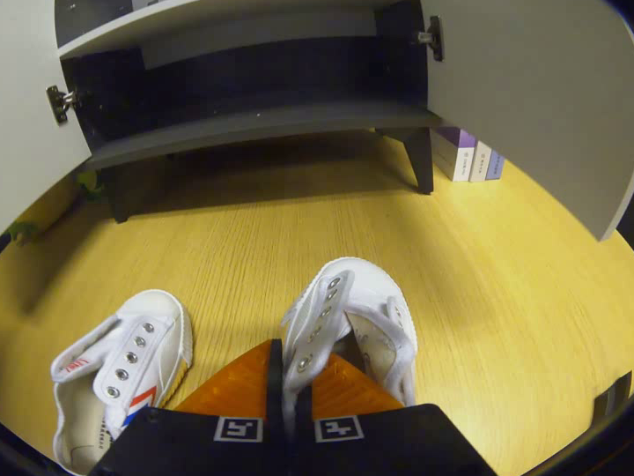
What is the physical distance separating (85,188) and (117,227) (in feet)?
0.518

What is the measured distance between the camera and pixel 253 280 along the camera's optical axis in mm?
279

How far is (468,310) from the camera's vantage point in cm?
23.0

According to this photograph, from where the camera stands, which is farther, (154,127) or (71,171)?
(154,127)

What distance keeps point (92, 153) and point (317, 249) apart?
35.7cm

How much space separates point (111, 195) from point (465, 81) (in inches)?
19.37

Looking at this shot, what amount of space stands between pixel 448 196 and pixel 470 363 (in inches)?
10.25

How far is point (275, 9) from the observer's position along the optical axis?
1.055 ft

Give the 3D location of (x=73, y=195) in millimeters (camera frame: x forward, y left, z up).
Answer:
(409, 491, 89)

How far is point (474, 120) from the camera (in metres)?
0.208

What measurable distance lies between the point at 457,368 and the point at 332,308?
0.147 metres

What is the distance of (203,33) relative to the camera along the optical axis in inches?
15.18

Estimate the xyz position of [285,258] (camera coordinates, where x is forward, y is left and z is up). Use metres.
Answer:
(0.301, 0.033, -0.026)

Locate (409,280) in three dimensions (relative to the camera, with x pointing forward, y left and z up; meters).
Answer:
(0.265, -0.092, -0.048)

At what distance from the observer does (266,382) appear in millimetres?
103

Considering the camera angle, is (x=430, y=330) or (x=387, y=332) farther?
(x=430, y=330)

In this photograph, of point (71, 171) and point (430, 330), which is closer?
point (430, 330)

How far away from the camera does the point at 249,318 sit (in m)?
0.245

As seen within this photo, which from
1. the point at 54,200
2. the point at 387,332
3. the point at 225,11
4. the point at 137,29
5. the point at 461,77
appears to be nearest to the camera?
the point at 387,332

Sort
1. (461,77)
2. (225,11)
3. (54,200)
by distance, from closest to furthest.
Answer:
1. (461,77)
2. (225,11)
3. (54,200)

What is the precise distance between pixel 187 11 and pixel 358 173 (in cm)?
37.5

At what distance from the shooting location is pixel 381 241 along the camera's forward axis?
0.309 meters

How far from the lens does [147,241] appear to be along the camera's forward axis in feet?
1.107
